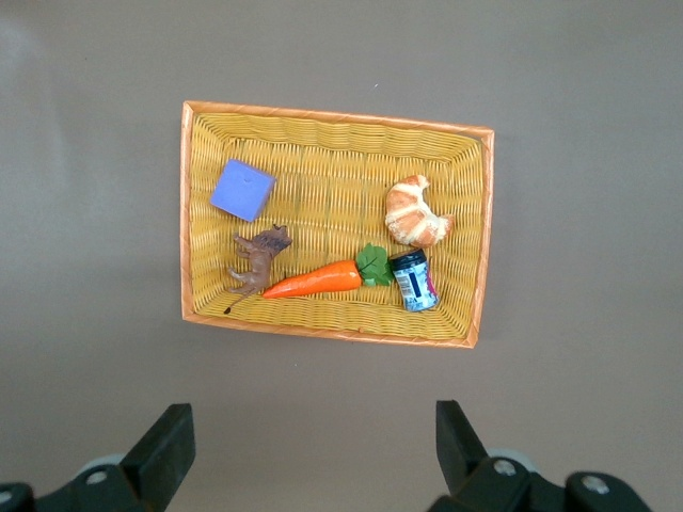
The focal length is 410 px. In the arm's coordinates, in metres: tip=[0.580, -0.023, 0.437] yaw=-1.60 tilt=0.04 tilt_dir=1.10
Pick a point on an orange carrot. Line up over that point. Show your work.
Orange carrot: at (339, 276)
Where the gripper would land: (344, 272)
Error right in the picture ~ -0.006 m
Error up in the picture ~ -0.005 m
Picture right, in the arm's axes = (cos(yaw), sin(yaw)) = (cos(-1.60), sin(-1.60)) = (-0.029, -1.000)
Picture up, in the arm's axes = (-sin(yaw), cos(yaw)) = (1.000, -0.029)
Move = error right * picture right + error up * picture up = -0.006 * (-0.029, -1.000) + (-0.005) * (1.000, -0.029) = (-0.005, 0.006) m
Goal = tip + move = (0.580, -0.023) + (-0.005, 0.006) = (0.575, -0.017) m
Length of the move = sqrt((-0.005)**2 + 0.006**2) = 0.008 m
Already lined up (within 0.02 m)? 0.008 < 0.02, so yes
